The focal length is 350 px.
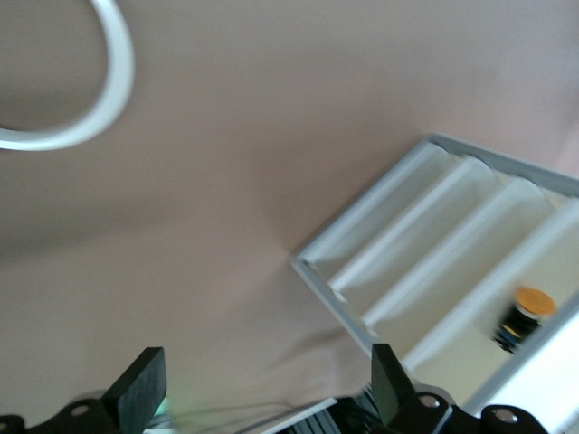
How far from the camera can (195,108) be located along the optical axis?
357 mm

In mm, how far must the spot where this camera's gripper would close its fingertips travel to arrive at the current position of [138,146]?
271

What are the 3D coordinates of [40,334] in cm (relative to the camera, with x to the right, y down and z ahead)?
(-28.6, 12.9, 39.4)

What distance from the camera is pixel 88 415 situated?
10.1 centimetres

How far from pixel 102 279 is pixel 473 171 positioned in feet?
1.566

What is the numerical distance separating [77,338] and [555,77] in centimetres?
82.5

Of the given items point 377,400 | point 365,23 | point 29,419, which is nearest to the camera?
point 377,400

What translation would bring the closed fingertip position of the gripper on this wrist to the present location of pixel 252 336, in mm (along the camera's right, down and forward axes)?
(-53, 123, 395)

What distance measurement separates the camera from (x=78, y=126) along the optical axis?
31.2cm

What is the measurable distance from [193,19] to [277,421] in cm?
71.2

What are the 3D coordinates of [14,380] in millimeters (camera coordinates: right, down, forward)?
(-324, 186, 408)

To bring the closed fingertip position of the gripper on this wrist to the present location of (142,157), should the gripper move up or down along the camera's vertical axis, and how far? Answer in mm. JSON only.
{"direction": "up", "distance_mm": 127}

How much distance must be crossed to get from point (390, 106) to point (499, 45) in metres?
0.199

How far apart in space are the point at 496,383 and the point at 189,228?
356mm

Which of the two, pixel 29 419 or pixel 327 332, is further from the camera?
pixel 327 332

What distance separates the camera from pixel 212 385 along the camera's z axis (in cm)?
57.1

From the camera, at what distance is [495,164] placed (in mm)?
441

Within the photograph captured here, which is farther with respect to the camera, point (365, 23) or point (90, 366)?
point (90, 366)

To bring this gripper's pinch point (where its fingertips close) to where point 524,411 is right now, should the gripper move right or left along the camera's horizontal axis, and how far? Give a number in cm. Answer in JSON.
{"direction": "right", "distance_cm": 7.4}

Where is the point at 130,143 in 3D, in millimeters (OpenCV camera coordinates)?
(-160, -77, 344)

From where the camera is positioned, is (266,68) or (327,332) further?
(327,332)

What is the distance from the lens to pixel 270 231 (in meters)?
0.475

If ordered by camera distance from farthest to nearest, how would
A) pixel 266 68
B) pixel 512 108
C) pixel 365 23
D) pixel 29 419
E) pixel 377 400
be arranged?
pixel 512 108, pixel 29 419, pixel 365 23, pixel 266 68, pixel 377 400

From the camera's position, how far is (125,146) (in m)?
0.344

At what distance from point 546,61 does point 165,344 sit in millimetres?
734

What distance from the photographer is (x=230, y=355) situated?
21.89 inches

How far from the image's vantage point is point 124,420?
114 mm
